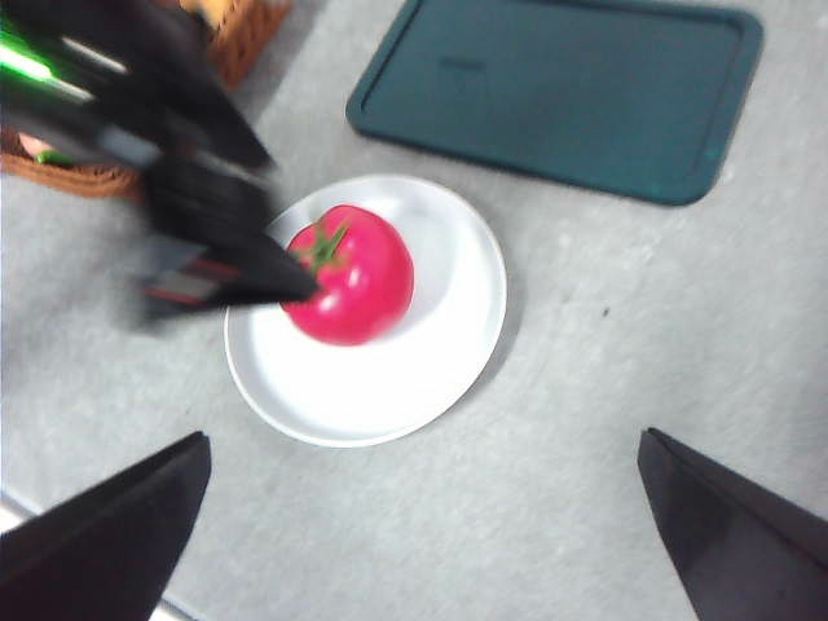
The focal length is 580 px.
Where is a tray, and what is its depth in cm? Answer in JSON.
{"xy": [569, 91], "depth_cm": 41.0}
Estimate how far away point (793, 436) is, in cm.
29.8
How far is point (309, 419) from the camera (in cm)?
35.7
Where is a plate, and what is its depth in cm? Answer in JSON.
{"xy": [453, 337], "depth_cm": 35.8}
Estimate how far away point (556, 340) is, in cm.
34.7
